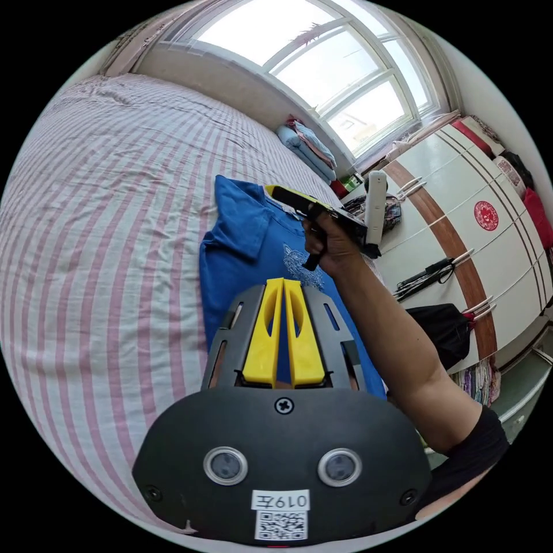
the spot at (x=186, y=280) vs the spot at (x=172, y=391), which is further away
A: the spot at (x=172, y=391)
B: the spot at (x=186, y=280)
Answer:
B
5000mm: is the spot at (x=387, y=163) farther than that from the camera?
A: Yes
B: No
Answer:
B
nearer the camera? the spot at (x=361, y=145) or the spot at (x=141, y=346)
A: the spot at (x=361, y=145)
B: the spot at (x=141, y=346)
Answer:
B
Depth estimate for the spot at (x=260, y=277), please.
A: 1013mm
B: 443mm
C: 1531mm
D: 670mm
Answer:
B
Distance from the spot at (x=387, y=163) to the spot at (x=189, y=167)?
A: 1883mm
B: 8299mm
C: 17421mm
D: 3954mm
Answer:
D
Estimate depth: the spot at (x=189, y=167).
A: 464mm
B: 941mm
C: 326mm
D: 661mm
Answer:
A
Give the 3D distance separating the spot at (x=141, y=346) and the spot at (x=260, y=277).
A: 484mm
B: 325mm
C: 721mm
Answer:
B
